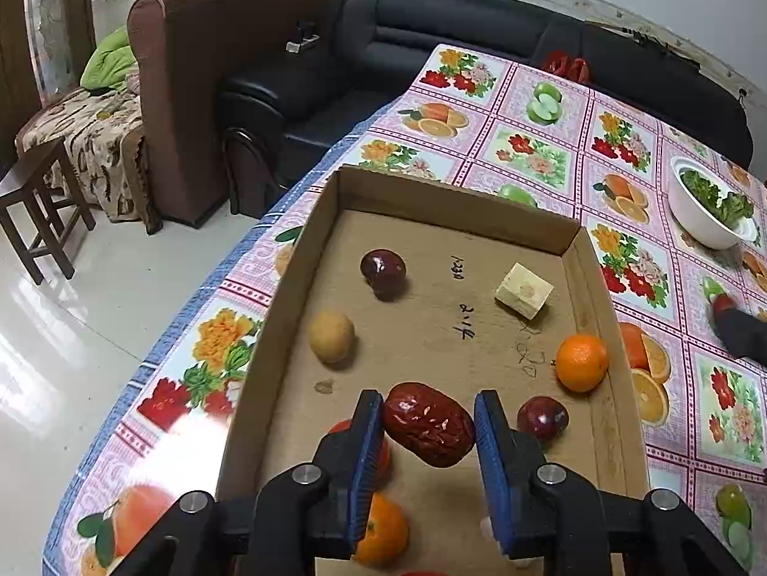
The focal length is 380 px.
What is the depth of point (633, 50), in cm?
110.8
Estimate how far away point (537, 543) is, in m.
0.064
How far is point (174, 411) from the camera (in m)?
0.176
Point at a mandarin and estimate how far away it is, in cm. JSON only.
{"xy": [383, 530], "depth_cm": 14.0}
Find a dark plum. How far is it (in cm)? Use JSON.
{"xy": [543, 417], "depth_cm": 19.4}
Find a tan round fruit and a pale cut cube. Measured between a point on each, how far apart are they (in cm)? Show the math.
Tan round fruit: pixel (332, 337), depth: about 20.2 cm
Pale cut cube: pixel (523, 291), depth: about 24.7 cm
Gap across the image: about 11.7 cm
Depth gap = 24.7 - 20.2 = 4.5 cm
Total distance = sqrt(gap across the image^2 + depth gap^2) = sqrt(11.7^2 + 4.5^2) = 12.5 cm
